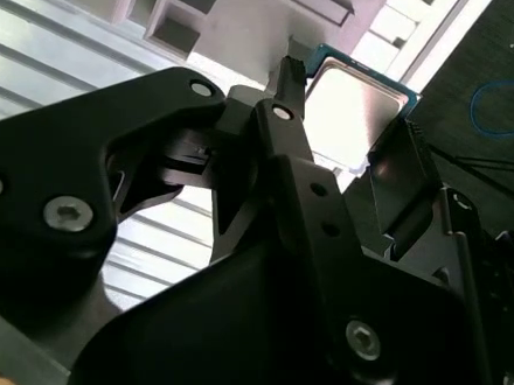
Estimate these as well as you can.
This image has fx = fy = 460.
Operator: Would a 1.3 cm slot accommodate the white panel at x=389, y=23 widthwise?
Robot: no
